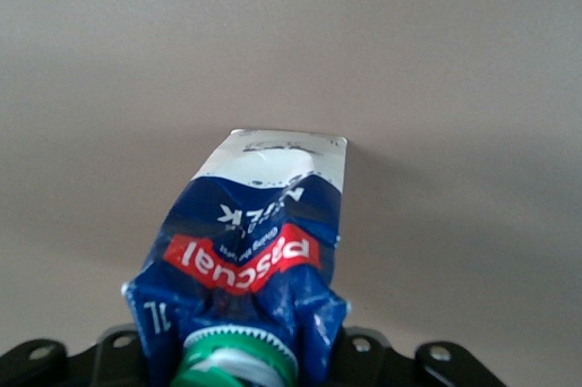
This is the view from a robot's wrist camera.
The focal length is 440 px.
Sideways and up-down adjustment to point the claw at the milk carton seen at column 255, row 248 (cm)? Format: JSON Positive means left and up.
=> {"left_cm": -0.3, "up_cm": 3.4}
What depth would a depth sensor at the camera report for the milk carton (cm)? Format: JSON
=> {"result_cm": 12.9}
